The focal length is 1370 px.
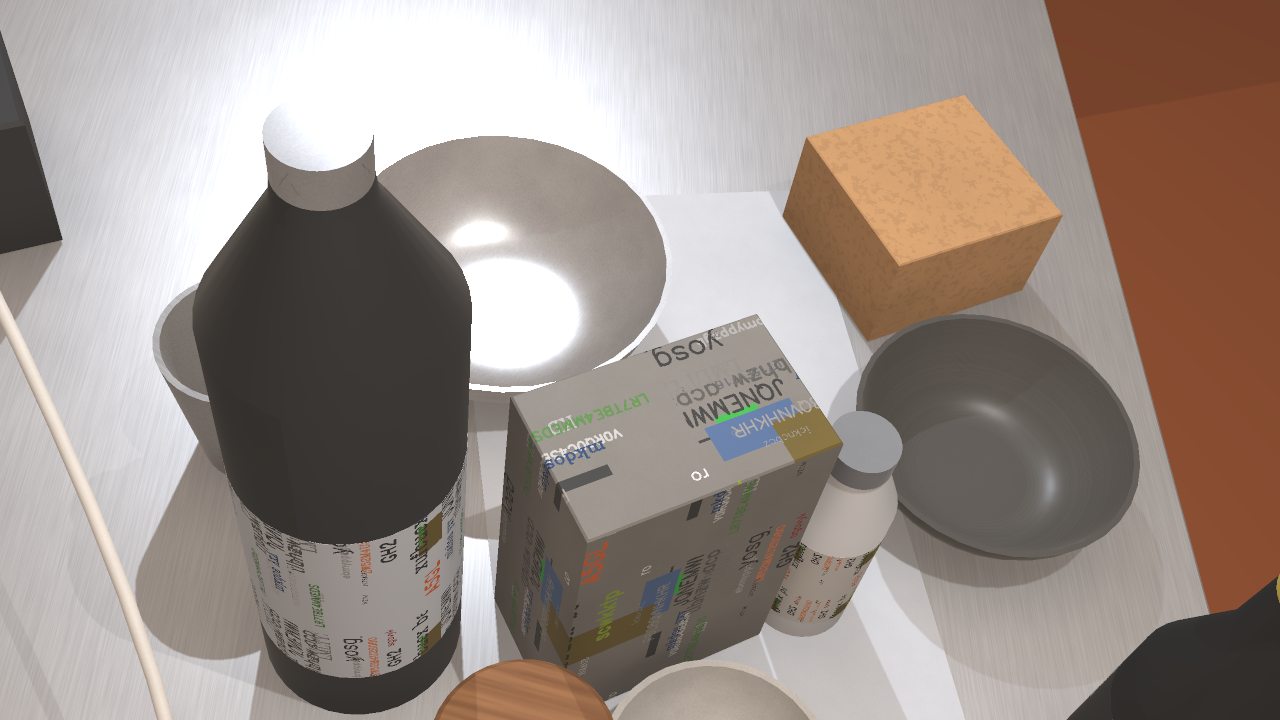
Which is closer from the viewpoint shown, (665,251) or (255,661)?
(255,661)

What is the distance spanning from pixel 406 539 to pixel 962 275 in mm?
381

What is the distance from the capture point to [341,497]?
452 millimetres

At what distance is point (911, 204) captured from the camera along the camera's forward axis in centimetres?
73.4

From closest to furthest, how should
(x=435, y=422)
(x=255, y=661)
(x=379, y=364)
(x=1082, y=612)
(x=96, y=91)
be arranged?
(x=379, y=364)
(x=435, y=422)
(x=255, y=661)
(x=1082, y=612)
(x=96, y=91)

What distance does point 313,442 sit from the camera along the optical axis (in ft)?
1.393

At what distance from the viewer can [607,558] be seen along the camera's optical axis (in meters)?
0.494

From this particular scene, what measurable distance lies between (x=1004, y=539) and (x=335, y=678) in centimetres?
33.2

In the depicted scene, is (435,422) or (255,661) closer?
(435,422)

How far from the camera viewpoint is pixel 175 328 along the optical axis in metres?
0.623

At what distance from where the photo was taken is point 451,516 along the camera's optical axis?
512 millimetres

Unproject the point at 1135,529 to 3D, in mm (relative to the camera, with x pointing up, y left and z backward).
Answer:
(-87, -256, -709)

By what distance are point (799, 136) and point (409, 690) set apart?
1.404 ft

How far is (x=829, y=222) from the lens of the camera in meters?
0.759

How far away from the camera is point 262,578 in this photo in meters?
0.523

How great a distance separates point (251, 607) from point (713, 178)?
1.209ft

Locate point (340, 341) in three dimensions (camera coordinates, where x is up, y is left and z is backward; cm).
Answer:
(0.5, 8.8, -40.5)
